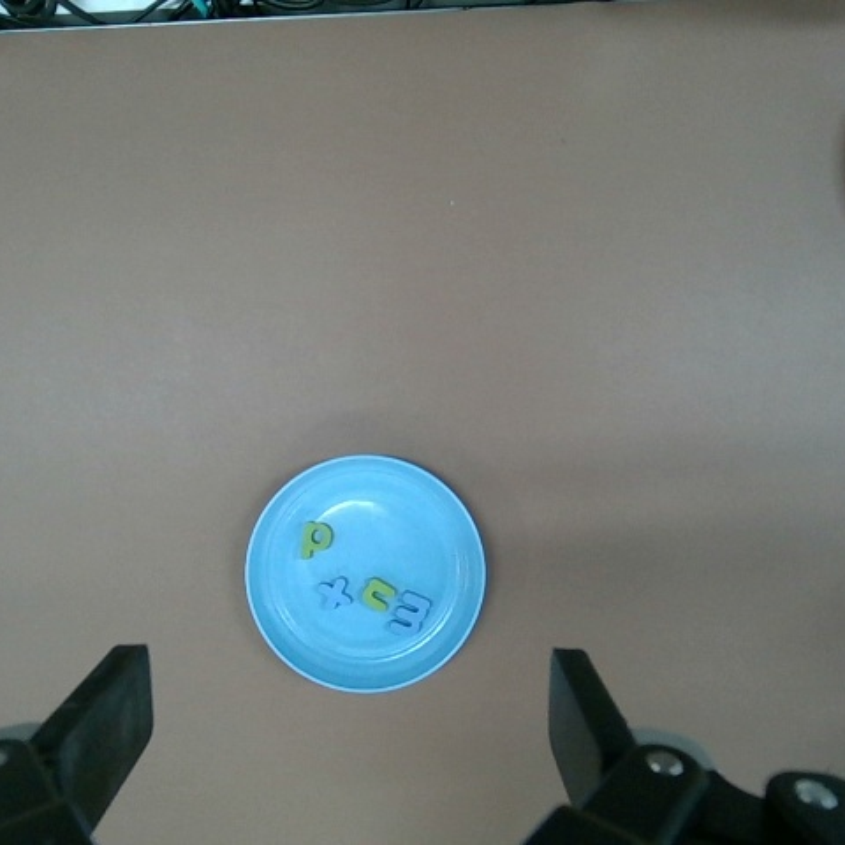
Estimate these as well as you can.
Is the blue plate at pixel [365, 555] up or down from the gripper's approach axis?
down
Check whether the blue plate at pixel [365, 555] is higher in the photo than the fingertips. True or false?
true
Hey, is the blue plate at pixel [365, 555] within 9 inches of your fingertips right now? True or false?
false
